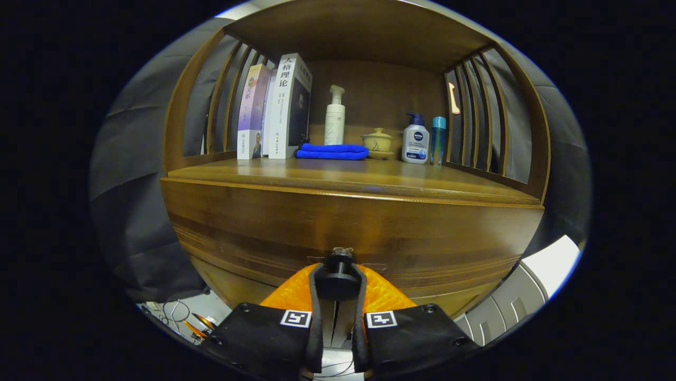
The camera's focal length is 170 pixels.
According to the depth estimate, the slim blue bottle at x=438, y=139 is 34.7 cm from the camera.
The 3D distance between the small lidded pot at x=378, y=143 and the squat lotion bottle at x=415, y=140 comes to 8.9 cm.
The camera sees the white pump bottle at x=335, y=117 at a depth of 33.5 cm.
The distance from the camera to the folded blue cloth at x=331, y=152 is 30.6 cm.
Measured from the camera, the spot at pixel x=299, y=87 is 28.3 cm away.
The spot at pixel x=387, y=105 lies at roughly 40.7 cm from the camera.
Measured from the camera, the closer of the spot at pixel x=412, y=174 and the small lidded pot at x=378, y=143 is the spot at pixel x=412, y=174.
